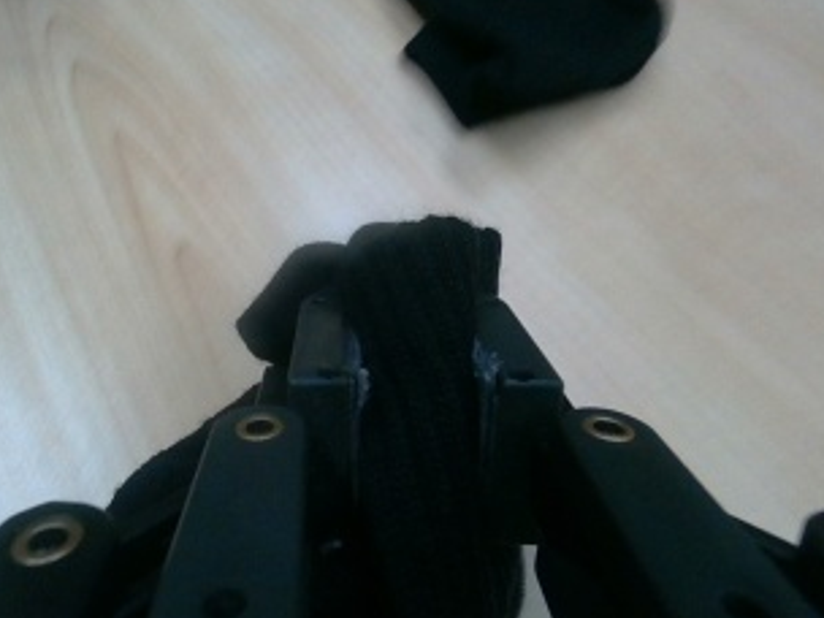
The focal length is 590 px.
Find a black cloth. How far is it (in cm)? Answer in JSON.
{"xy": [516, 47], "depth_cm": 18.9}
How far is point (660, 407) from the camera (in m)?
0.158
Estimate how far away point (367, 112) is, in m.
0.204
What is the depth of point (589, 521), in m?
0.061
